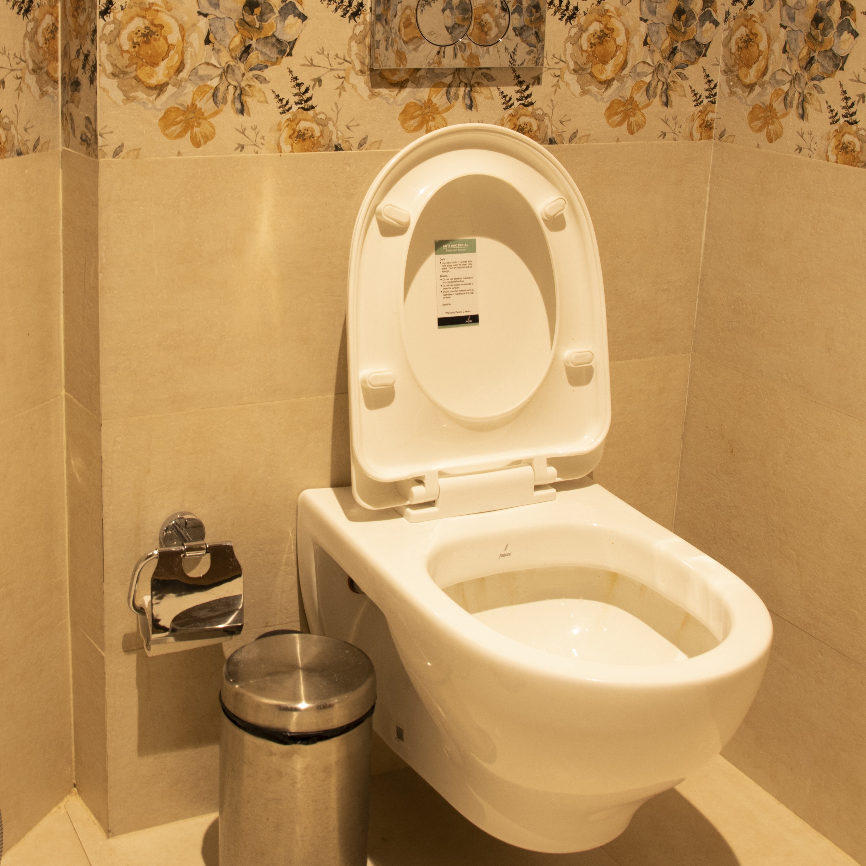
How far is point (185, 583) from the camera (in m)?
1.488
